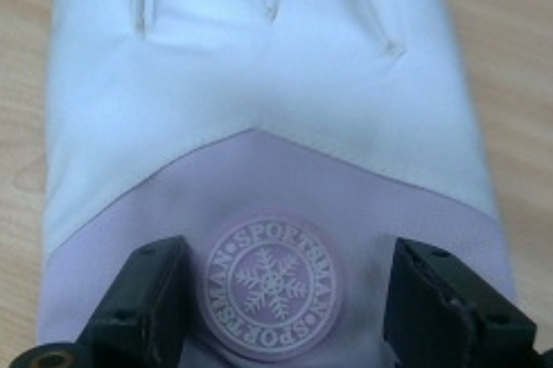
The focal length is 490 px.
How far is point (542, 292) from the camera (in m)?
0.128
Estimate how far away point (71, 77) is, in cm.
13.7
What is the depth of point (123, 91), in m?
0.133
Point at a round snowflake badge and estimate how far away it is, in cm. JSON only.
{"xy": [269, 287], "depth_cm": 10.6}
